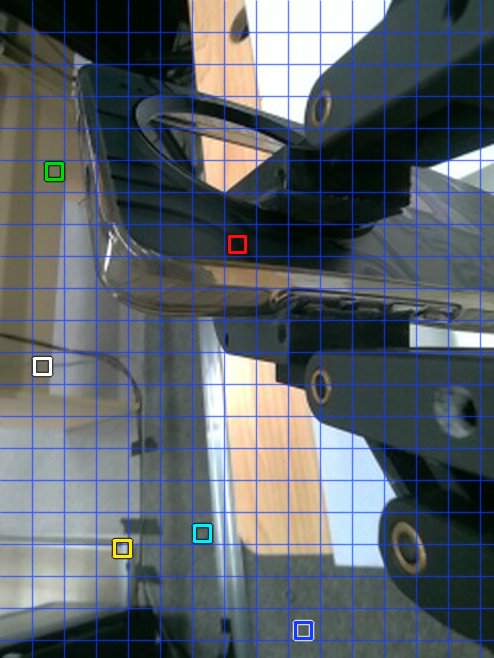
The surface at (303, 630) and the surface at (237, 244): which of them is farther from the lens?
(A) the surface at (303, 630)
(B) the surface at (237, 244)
A

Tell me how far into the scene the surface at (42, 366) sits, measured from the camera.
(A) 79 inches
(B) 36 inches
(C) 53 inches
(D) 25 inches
C

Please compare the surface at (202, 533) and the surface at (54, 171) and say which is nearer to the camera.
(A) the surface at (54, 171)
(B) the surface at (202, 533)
B

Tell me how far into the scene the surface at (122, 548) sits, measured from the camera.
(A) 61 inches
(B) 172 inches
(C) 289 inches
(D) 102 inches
A

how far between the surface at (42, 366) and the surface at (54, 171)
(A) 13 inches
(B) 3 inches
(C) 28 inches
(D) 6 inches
C

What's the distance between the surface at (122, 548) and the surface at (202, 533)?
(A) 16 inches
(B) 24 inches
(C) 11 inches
A

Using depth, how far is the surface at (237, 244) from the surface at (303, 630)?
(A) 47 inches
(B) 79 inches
A

